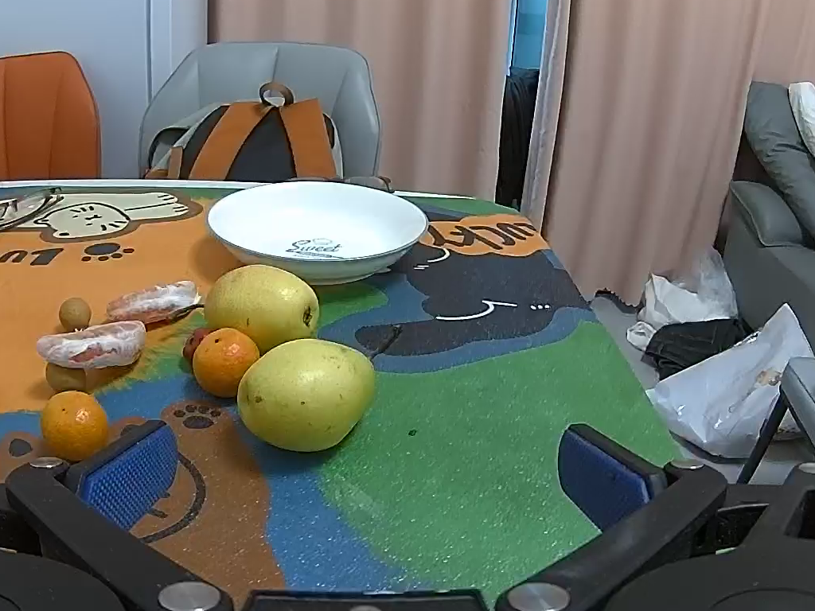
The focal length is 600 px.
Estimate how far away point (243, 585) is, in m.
0.236
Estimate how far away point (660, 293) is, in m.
1.898
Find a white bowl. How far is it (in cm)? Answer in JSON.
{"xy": [319, 231], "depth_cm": 58.8}
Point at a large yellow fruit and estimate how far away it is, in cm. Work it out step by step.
Location: (306, 392)
Opposite edges: (241, 382), (367, 407)
Span in pixels = √((367 − 241)² + (407 − 382)²) = 128 px
True span ≈ 6.7 cm
Depth = focal length × true span / span in pixels = 600 × 6.7 / 128 = 31.4 cm
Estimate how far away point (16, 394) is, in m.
0.337
